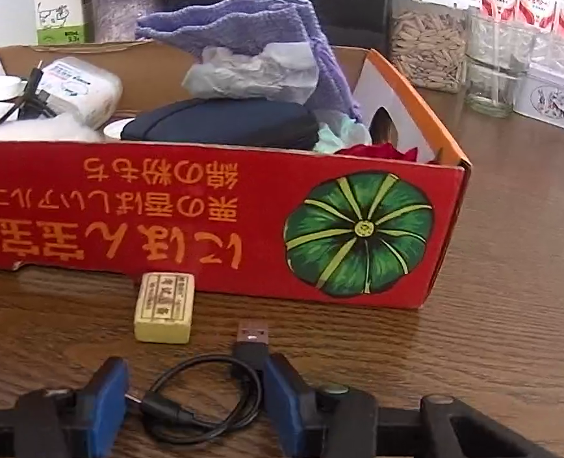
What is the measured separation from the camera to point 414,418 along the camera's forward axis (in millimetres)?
95

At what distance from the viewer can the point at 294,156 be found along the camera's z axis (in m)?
0.173

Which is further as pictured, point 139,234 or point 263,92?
point 263,92

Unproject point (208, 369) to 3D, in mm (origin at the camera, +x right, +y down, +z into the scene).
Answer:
(-27, 53, 176)

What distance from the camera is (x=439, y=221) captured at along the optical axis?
18.8 centimetres

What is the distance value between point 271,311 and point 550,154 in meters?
0.378

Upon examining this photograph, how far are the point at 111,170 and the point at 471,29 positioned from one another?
0.508 metres

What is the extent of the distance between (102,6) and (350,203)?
0.554 metres

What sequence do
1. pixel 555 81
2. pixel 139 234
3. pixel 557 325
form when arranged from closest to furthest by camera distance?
pixel 139 234 < pixel 557 325 < pixel 555 81

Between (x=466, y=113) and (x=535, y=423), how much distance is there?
421 millimetres

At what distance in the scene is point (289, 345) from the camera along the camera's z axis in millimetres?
190

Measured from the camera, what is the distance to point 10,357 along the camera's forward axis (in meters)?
0.166

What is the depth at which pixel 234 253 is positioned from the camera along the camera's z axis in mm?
198

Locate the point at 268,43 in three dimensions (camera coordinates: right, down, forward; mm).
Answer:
(-4, -84, 209)

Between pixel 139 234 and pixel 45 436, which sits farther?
pixel 139 234

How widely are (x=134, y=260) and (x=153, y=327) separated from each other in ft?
0.118

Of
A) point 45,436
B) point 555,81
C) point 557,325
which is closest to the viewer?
point 45,436

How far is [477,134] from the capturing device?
1.486 ft

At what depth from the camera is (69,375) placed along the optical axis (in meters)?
0.164

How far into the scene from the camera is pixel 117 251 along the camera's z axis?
198 millimetres

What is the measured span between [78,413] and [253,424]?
82mm

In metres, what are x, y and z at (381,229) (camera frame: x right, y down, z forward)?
(0.040, 0.000, 0.189)

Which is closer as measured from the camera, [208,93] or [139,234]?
[139,234]
